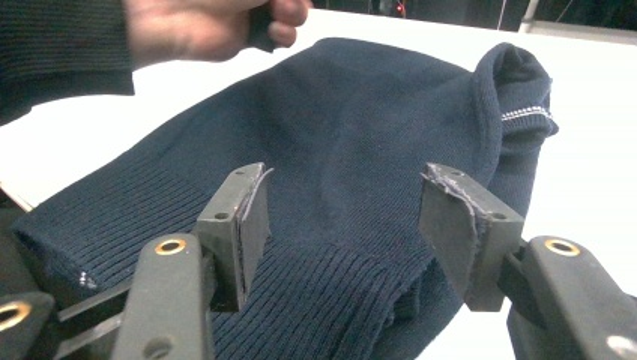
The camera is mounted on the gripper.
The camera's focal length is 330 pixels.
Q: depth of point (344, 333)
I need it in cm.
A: 13.9cm, roughly.
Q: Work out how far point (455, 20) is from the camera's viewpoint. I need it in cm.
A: Close to 157.5cm.
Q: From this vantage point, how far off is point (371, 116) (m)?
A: Point (371, 116) sits about 0.262m away.
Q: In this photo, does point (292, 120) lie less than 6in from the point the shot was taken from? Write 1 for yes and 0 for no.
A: 0
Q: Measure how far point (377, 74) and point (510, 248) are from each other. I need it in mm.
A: approx 259mm
